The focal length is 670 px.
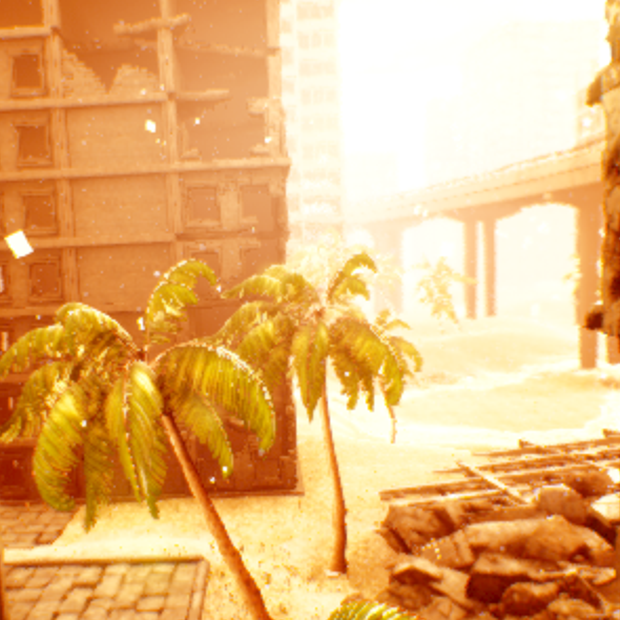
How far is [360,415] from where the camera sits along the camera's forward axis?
57.1 meters

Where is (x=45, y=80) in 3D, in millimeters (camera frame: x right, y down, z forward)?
(-12109, -10340, 29806)

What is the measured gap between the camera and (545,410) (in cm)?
5851

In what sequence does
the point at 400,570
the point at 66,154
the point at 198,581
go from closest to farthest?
the point at 400,570 → the point at 198,581 → the point at 66,154

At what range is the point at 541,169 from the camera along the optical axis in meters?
67.6

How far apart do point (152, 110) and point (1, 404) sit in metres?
16.4

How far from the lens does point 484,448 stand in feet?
148

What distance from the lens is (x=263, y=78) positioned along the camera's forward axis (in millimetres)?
38977

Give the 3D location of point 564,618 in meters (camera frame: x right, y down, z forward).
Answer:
(6.20, 7.69, 17.10)

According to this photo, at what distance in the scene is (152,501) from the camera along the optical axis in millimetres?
15193

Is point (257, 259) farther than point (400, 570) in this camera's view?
Yes

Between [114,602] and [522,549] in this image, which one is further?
[522,549]

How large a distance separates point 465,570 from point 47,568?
576 inches

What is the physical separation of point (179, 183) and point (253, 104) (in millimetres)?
4860

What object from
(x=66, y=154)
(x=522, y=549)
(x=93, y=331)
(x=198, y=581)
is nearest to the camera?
(x=93, y=331)

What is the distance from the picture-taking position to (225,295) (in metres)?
24.1

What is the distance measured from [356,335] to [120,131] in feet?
49.7

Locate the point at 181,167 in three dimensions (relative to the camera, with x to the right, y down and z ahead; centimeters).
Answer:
(-592, -640, 3013)

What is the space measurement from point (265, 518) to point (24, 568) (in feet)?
33.8

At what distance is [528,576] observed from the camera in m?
19.2

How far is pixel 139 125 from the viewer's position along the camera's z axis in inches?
1191

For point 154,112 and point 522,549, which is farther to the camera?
point 154,112

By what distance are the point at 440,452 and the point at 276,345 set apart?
1794cm
